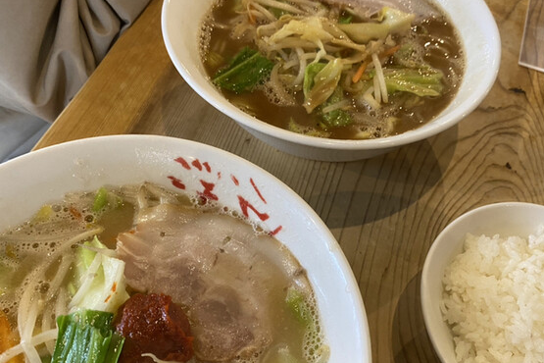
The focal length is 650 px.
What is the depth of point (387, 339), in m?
0.378
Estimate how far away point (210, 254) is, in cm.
35.0
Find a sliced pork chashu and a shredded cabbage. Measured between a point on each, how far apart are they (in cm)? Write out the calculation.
Sliced pork chashu: pixel (209, 274), depth ~ 34.5 cm
Shredded cabbage: pixel (98, 279), depth ~ 32.8 cm
Gap across the image ~ 5.3 cm
Depth gap = 34.5 - 32.8 = 1.7 cm
Straight-line distance = sqrt(gap across the image**2 + depth gap**2) = sqrt(5.3**2 + 1.7**2) = 5.6 cm
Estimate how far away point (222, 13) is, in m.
0.451
